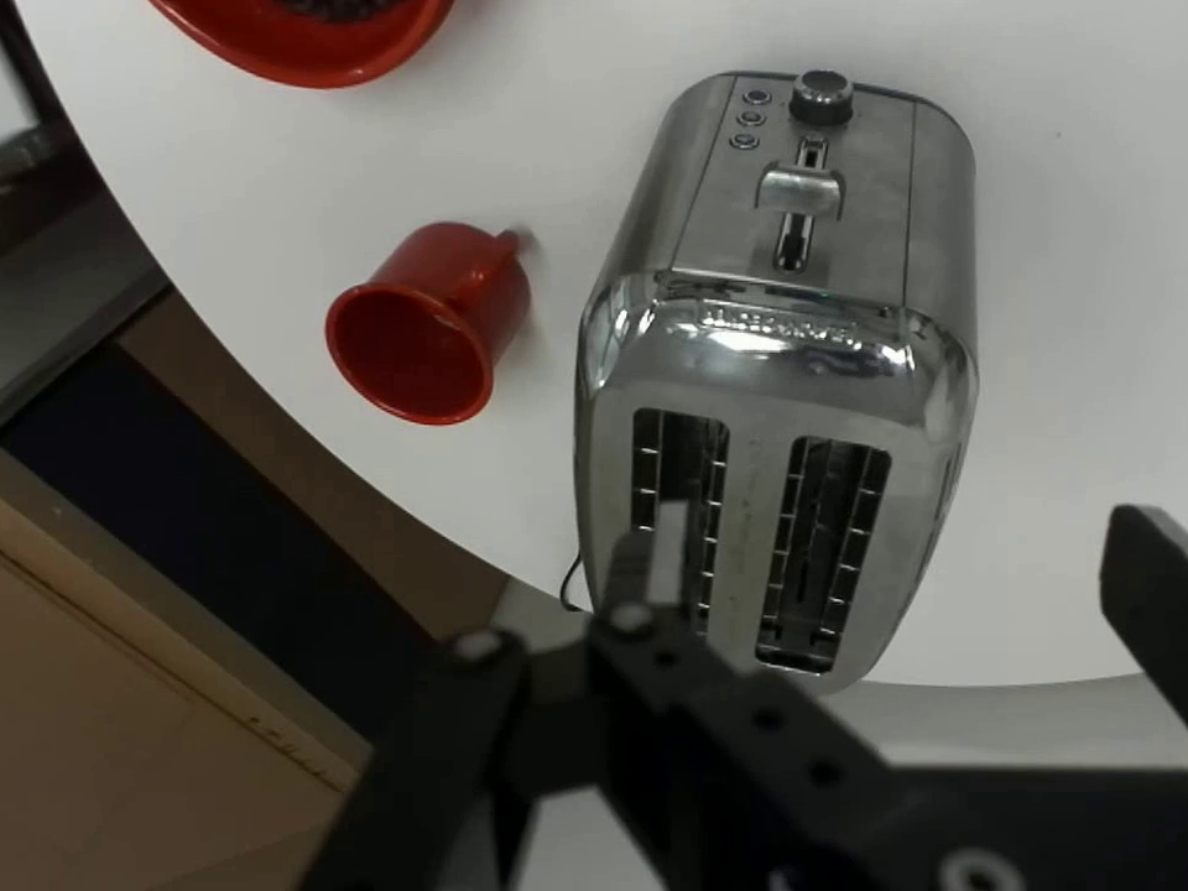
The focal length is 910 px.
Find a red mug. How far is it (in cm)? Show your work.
Location: (468, 282)
Opposite edges: (384, 409), (465, 225)
Size in the image = √((465 − 384)² + (409 − 225)²) = 201 px
Physical size ≈ 10.9 cm
Distance = focal length × physical size ÷ size in the image = 910 × 10.9 ÷ 201 = 49.3 cm
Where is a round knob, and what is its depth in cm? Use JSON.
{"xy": [821, 97], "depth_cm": 37.0}
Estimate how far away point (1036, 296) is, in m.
0.47
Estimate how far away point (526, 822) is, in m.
0.12
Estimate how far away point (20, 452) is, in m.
0.76
